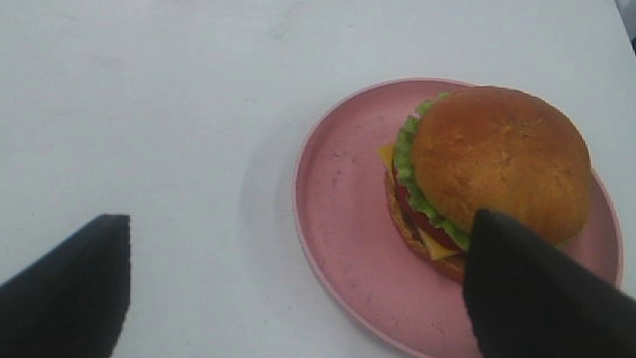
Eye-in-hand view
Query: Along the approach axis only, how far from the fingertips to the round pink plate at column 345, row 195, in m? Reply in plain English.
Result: Measured along the approach axis, the fingertips are short of the round pink plate at column 345, row 195 by 0.241 meters.
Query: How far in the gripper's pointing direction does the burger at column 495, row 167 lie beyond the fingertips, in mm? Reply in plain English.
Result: Moving straight along its axis, the tool tip reaches the level of the burger at column 495, row 167 after 169 millimeters.
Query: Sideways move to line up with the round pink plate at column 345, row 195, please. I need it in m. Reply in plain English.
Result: Centering the tool tip on the round pink plate at column 345, row 195 calls for a sideways translation of 0.037 meters right.
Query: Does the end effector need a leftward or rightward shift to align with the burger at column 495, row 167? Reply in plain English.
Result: To grasp the burger at column 495, row 167, the jaws have to slide right.
